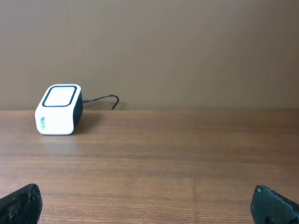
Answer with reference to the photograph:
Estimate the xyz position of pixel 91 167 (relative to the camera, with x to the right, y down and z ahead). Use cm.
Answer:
(-10.7, 10.3, 40.0)

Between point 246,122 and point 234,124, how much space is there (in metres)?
0.034

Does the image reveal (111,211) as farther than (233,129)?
No

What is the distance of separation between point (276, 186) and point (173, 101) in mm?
349

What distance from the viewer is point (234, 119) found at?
56.7cm

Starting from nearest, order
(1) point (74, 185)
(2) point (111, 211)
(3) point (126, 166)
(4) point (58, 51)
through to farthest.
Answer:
1. (2) point (111, 211)
2. (1) point (74, 185)
3. (3) point (126, 166)
4. (4) point (58, 51)

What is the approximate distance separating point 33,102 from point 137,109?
310mm

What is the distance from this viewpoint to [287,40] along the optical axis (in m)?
0.557

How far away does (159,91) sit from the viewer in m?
0.623

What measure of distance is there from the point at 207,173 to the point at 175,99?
0.952ft

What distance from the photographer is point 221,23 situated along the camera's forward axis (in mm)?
543

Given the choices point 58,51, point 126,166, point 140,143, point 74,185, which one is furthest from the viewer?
point 58,51

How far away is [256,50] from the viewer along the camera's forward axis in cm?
56.9

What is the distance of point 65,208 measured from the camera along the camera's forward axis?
316mm

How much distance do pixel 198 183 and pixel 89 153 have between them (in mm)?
220

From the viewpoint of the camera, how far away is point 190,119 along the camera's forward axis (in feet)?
1.871

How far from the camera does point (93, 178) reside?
0.374 m

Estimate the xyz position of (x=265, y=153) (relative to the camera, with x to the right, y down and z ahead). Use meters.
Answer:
(0.230, 0.081, 0.434)

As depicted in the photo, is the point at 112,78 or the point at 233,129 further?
the point at 112,78

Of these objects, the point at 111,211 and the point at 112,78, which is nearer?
the point at 111,211

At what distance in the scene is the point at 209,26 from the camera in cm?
54.6

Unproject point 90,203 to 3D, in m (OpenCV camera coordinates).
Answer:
(-0.088, 0.137, 0.324)

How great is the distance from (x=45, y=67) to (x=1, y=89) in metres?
0.162
